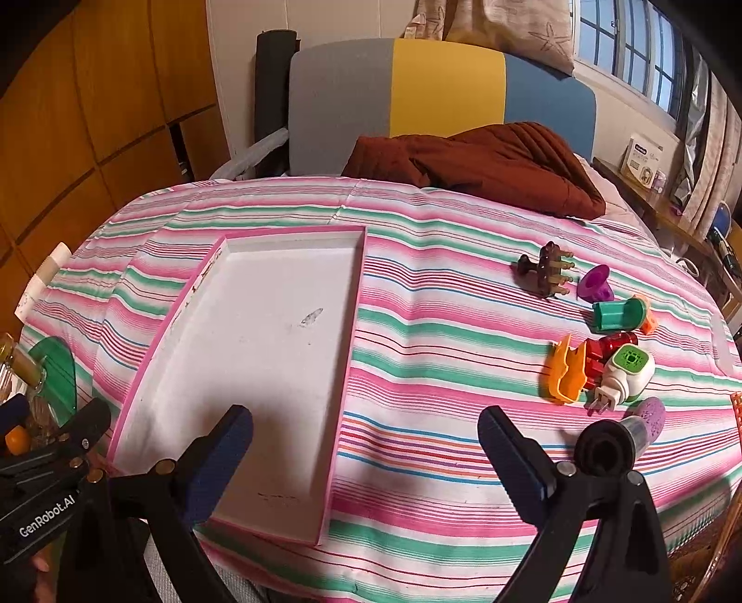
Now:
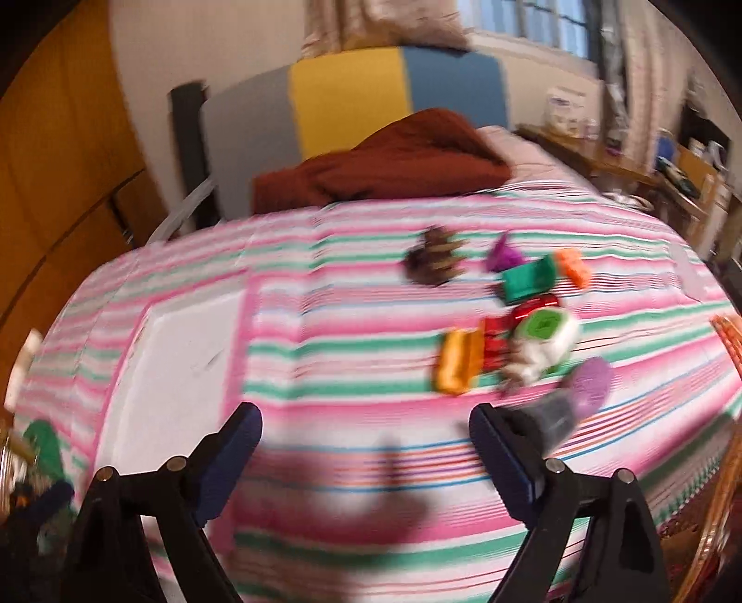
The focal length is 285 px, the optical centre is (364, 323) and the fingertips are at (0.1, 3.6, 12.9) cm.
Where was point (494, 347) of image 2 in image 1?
[594, 368]
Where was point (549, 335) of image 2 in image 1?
[635, 369]
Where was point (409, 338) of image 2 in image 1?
[519, 342]
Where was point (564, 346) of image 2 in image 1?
[644, 382]
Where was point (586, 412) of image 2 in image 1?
[649, 442]
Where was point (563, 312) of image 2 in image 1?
[645, 352]
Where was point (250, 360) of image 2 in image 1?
[360, 326]
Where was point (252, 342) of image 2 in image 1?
[362, 306]
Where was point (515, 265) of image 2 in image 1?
[608, 299]
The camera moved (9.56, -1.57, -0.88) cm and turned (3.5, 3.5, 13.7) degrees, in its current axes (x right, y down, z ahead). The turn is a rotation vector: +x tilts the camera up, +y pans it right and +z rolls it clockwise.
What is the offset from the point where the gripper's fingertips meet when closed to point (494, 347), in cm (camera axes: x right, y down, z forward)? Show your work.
Match in image 1: (594, 368)
Lens distortion: too large to triangulate
Depth by eye ~ 21.2 cm
Right of the camera ~ 10.4 cm
Down from the camera ~ 1.9 cm
Offset = (right, down, depth) - fingertips = (10.4, 1.9, 21.2) - (0.1, 3.6, 12.9) = (10.3, -1.7, 8.3) cm
Between the fingers? no
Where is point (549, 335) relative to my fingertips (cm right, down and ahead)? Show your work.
Match in image 1: (635, 369)
Lens distortion: too large to triangulate
Depth by eye ~ 19.4 cm
Right of the camera ~ 14.8 cm
Down from the camera ~ 0.9 cm
Offset = (right, down, depth) - fingertips = (14.8, 0.9, 19.4) - (0.1, 3.6, 12.9) = (14.7, -2.7, 6.5) cm
Between the fingers? no
